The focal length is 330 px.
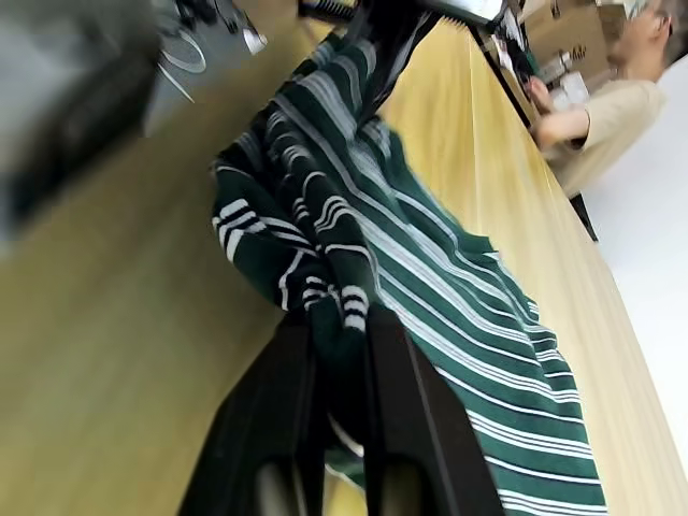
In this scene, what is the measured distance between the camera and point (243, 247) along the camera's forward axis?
0.345 ft

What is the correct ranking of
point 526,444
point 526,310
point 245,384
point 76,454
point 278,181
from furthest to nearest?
point 526,310 > point 526,444 > point 278,181 > point 76,454 > point 245,384

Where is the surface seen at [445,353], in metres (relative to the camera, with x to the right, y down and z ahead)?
(0.061, 0.044, 0.193)

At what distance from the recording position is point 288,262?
9.8 centimetres

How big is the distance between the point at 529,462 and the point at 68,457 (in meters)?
0.227

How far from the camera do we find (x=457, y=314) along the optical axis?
22.0 cm

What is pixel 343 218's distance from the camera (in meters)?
0.106

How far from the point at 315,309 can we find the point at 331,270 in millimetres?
14

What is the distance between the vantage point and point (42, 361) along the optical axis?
95mm

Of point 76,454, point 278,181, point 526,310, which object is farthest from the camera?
point 526,310

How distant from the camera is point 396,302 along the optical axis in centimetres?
17.9

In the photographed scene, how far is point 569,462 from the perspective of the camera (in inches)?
8.40

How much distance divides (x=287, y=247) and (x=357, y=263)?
25mm

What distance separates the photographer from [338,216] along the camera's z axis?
10.6 centimetres

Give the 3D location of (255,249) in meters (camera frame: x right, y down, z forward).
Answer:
(-0.028, -0.009, 0.104)

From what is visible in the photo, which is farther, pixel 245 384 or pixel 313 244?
pixel 313 244

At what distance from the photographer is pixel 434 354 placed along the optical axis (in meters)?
0.184

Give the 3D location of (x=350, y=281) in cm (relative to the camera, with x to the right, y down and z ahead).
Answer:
(0.2, 0.1, 8.3)

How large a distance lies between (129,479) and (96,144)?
0.396ft

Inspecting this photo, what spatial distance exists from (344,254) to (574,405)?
25.6 centimetres

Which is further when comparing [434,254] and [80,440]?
[434,254]

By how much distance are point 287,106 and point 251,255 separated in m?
0.088
